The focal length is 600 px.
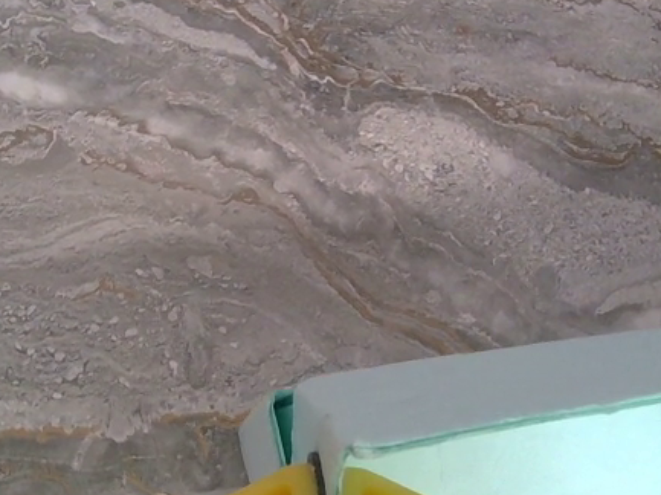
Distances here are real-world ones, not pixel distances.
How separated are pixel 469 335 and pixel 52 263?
6.16 inches

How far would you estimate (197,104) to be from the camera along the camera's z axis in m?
0.251

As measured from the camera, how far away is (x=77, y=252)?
21.5 centimetres

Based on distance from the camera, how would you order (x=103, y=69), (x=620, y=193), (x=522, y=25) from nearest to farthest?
(x=103, y=69)
(x=620, y=193)
(x=522, y=25)

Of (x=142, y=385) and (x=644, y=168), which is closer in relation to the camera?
(x=142, y=385)

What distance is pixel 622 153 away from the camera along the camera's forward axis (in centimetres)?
28.0

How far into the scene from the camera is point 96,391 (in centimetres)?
19.7

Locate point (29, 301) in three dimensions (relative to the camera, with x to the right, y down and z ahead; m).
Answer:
(-0.105, 0.019, 0.205)

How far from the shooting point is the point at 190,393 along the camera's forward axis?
20.2 centimetres

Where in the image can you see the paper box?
[554, 402]

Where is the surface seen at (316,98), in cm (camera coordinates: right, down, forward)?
(-0.6, -6.4, 26.2)

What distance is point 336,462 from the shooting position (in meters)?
0.085

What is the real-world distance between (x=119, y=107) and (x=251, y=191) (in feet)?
0.211

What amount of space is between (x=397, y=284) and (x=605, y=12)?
197 mm

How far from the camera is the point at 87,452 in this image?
0.618ft

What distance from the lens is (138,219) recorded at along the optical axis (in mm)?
225

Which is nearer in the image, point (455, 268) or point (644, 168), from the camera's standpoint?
point (455, 268)

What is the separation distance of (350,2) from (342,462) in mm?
252
